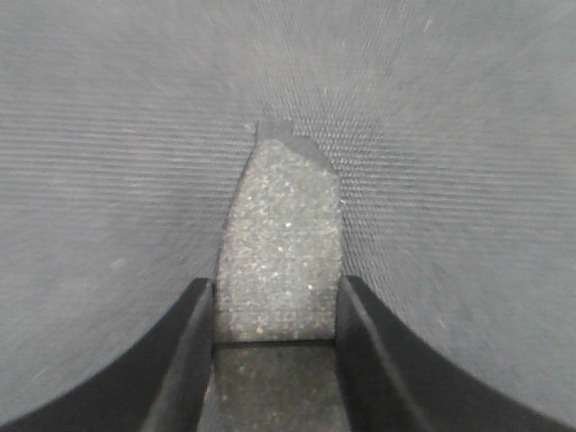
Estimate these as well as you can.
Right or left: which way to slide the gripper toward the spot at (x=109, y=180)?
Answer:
From what I can see, left.
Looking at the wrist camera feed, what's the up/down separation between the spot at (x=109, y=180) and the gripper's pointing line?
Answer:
That's 1.6 centimetres up, gripper frame.
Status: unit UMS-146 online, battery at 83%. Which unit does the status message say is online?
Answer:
The unit reported online is UMS-146.
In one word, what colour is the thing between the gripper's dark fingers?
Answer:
Grey
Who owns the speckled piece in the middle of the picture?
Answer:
Can't tell from a photo.
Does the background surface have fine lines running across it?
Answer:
Yes, it does.
